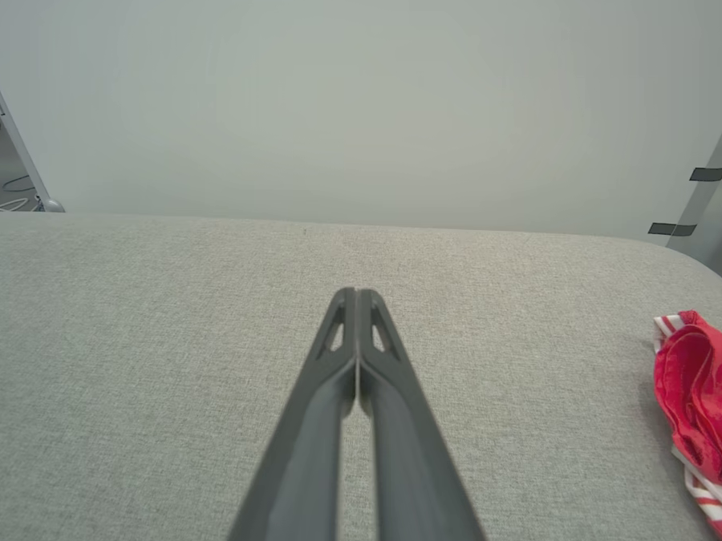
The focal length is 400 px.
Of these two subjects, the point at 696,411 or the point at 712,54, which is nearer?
the point at 696,411

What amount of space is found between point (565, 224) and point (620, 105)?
0.632 feet

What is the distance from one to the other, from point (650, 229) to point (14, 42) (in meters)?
1.10

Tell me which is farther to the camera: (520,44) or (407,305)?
(520,44)

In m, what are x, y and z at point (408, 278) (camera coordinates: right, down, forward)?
(0.045, 0.007, 0.378)

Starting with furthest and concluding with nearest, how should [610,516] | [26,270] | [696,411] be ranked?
[26,270], [696,411], [610,516]

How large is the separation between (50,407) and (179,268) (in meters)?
0.16

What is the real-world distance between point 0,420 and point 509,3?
0.65 metres

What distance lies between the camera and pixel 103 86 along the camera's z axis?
24.84 inches

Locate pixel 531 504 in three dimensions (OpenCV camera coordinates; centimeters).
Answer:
(9.2, 12.6, 21.7)

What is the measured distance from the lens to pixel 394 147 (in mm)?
621

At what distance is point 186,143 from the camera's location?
2.204 feet

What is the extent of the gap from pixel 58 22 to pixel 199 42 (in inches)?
9.56

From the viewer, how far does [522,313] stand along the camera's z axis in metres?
0.34

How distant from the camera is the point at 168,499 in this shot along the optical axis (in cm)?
21.2

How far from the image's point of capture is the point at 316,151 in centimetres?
64.4

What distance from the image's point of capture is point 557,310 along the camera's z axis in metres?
0.35

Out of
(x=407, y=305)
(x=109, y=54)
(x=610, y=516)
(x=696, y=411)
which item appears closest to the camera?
(x=610, y=516)

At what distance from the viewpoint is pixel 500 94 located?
1.812 ft

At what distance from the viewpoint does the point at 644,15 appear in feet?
1.55

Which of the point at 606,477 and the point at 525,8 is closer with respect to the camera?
the point at 606,477

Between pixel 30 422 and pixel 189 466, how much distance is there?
118 mm

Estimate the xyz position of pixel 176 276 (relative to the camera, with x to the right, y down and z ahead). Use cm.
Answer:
(-17.8, 0.5, 37.3)
